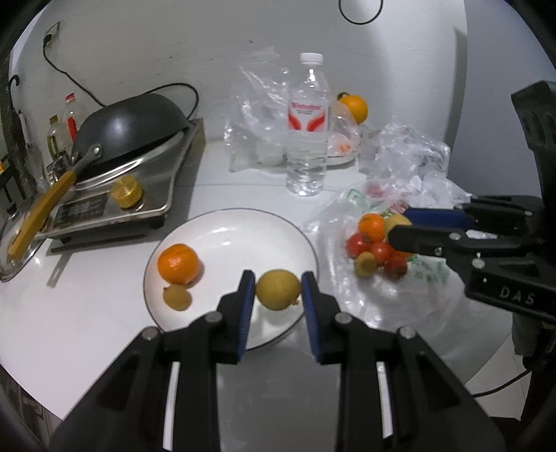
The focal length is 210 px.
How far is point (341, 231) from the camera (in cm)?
25.8
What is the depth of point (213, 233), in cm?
25.7
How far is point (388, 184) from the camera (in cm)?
29.1
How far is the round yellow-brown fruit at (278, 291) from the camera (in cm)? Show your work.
Actual size ≈ 2.4 cm
Edges: (278, 269), (278, 311)
Apparent size = 311 − 269 = 42 px
Depth = focal length × actual size ÷ apparent size = 210 × 2.4 ÷ 42 = 12.0 cm
